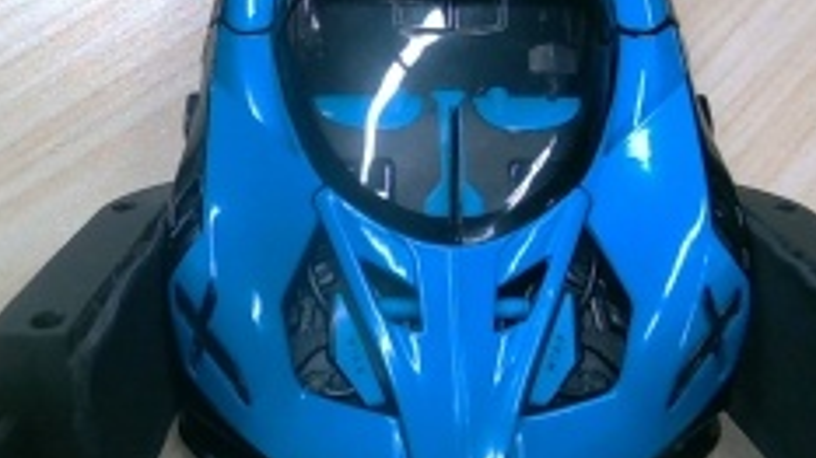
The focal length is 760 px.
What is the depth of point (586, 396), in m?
0.075
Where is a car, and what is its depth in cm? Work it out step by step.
Pixel: (457, 235)
Edge pixels: (183, 166), (723, 166)
Span in pixels = 723 − 183 = 540 px
True span ≈ 6.0 cm
Distance from the camera = focal length × true span / span in pixels = 760 × 6.0 / 540 = 8.4 cm
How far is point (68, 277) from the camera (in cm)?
7.1
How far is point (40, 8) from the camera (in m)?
0.136
